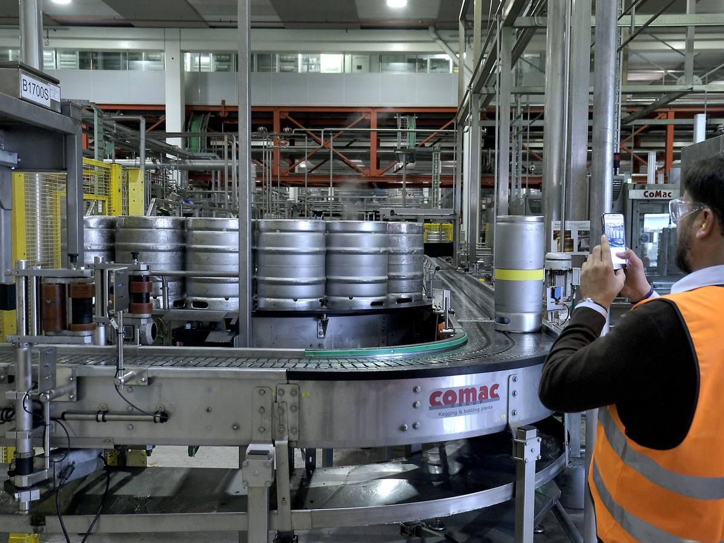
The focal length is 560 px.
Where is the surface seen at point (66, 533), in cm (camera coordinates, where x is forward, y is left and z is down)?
(200, 103, 91)

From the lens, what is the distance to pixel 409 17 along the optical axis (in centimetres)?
1452

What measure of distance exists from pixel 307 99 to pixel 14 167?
13.2 metres

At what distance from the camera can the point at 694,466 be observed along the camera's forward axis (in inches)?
42.1

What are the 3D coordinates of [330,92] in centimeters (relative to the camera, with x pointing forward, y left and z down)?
(1526, 85, -485)

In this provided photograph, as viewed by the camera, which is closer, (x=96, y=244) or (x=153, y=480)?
(x=153, y=480)

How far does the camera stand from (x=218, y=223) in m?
3.16

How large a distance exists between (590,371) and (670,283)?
7.63 metres

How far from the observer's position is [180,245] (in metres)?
3.24

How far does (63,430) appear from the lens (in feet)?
6.90

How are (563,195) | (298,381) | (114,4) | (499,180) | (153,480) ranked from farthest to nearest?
(114,4)
(499,180)
(563,195)
(153,480)
(298,381)

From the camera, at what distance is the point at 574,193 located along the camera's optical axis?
2.93 metres

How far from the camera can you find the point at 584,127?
2917 mm

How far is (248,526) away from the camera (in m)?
2.04

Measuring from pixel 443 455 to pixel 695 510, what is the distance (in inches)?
73.3

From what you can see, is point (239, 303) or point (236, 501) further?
point (239, 303)

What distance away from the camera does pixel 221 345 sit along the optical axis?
9.45 feet

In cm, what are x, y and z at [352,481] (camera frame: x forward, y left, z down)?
(244, 4, 91)

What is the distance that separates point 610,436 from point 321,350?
1300 mm

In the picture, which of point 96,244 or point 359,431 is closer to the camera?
point 359,431

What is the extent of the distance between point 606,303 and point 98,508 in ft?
6.40

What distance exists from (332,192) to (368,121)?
5039 mm

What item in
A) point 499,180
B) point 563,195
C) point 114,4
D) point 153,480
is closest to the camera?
point 153,480
